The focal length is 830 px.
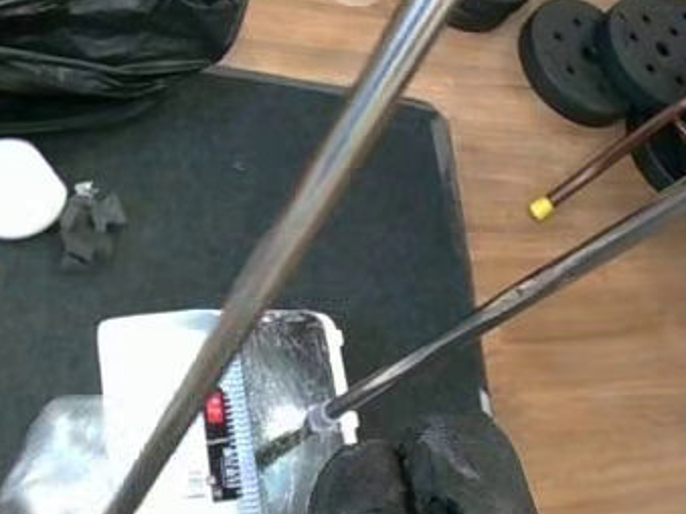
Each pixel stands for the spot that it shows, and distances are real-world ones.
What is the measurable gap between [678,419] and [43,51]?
0.905 meters

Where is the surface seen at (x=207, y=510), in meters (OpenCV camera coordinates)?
(-0.131, 0.246, 0.775)

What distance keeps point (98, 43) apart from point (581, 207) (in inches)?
27.10

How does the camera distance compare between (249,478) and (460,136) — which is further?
(460,136)

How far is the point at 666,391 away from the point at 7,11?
92.0 cm

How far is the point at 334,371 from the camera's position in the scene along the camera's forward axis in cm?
82.7

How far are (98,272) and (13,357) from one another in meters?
0.121

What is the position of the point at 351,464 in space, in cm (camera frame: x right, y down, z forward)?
(0.1, 2.4, 9.2)

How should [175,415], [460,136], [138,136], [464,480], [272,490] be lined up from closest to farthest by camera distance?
[464,480] < [175,415] < [272,490] < [138,136] < [460,136]

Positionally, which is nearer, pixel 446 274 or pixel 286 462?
pixel 286 462

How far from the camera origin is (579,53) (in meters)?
1.233

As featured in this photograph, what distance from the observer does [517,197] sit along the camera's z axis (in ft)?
3.666

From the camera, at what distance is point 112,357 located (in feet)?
2.635

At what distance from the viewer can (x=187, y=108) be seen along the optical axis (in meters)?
0.959

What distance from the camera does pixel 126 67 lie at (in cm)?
82.9

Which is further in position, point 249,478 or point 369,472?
point 249,478

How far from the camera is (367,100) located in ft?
1.124

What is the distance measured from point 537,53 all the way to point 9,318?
81.1 cm

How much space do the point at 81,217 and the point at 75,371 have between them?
6.17 inches

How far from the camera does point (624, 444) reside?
1041 mm

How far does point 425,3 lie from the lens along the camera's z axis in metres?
0.316

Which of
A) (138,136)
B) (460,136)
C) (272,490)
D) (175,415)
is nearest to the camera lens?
(175,415)

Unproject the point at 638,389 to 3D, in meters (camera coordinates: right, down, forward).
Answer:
(0.403, 0.180, 1.086)
